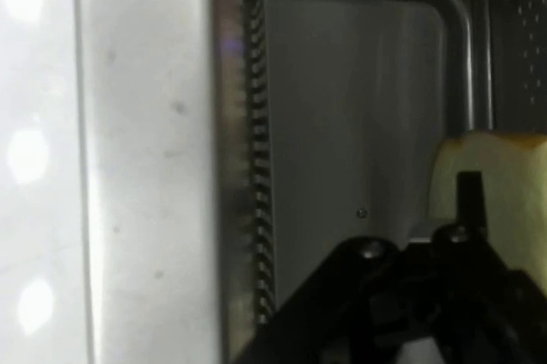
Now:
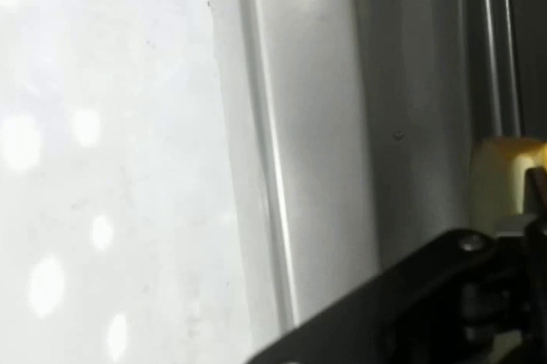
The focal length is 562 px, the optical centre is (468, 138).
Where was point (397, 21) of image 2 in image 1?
[371, 87]
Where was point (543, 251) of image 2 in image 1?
on the gripper
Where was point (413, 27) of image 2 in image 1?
[388, 95]
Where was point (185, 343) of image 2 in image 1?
out of view
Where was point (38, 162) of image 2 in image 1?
out of view
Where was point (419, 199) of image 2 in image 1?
hidden
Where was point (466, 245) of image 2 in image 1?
on the gripper
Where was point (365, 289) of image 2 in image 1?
on the gripper
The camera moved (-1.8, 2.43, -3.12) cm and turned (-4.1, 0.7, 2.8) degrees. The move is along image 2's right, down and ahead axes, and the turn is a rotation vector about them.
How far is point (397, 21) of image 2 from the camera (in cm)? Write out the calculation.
Same point in image 1: (371, 87)
Lens distortion: small
Without the rotation = (371, 87) rotated by (4.1, -0.7, -2.8) degrees = (360, 51)
Shift in x = 360 - 397 = -37 px
Pixels from centre = 360 - 468 = -108 px
Depth = (focal length * move right - pixels from centre * move ahead) / shift = (562 * (-1.8) - (-108) * (-3.12)) / (-37) = (-1011.6 - 336.96) / (-37) = -1348.56 / (-37) = 36.4 cm
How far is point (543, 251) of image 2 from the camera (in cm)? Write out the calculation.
Same point in image 1: it moves with the camera, so can't triangulate
Depth by eye ~ 11.7 cm
